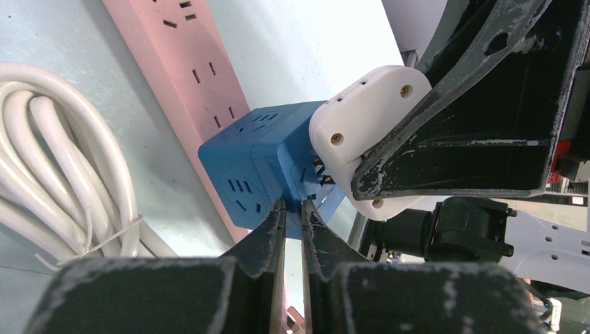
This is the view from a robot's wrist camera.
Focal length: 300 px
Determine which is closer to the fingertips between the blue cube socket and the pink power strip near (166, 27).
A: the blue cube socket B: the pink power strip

A

